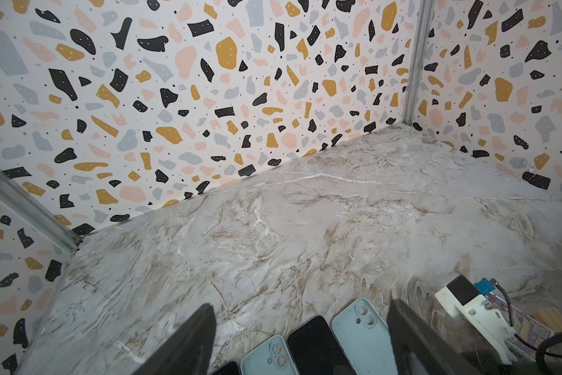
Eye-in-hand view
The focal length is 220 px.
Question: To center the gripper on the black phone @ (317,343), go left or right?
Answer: right

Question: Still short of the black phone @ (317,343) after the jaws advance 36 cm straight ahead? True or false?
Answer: False.

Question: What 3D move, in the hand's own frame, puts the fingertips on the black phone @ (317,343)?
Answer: 2.9 cm right / 26.3 cm down / 14.4 cm forward.

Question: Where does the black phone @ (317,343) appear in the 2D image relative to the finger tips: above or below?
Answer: Below.

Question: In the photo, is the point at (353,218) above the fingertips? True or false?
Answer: True.

